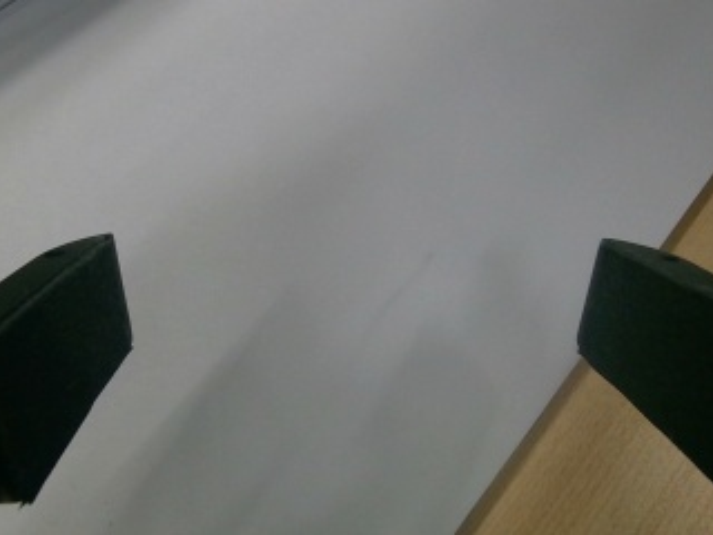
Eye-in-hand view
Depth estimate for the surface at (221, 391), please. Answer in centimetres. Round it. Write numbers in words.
Twelve centimetres
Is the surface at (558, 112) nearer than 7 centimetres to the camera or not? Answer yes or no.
No
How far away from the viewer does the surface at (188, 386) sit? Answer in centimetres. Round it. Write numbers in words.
Twelve centimetres
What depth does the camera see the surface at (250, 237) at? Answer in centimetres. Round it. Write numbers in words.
Fourteen centimetres
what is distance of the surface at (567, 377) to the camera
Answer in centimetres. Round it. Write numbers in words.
Twelve centimetres
